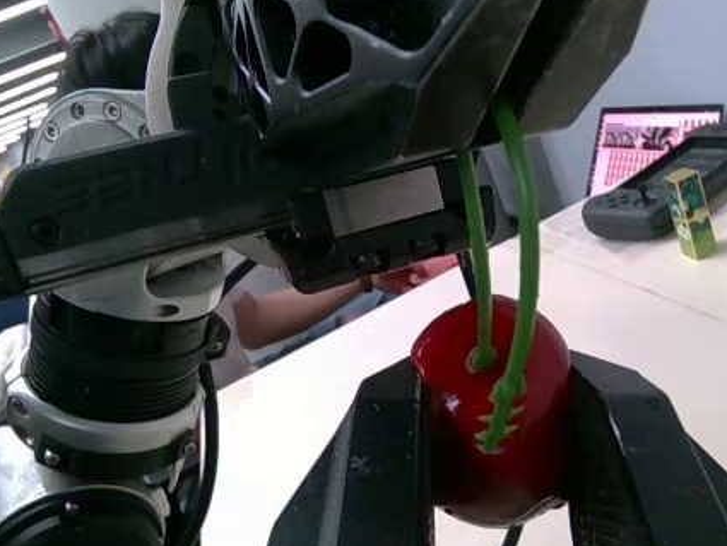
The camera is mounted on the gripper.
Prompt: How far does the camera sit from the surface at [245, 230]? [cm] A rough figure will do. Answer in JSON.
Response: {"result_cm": 11}

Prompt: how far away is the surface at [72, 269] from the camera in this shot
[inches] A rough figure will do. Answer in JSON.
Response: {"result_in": 4}

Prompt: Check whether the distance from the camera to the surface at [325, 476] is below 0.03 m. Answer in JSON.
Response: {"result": false}

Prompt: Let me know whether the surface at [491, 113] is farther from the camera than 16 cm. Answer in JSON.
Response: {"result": false}

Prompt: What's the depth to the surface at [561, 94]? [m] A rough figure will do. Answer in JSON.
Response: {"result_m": 0.07}

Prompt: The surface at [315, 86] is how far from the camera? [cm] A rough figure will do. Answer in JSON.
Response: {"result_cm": 8}

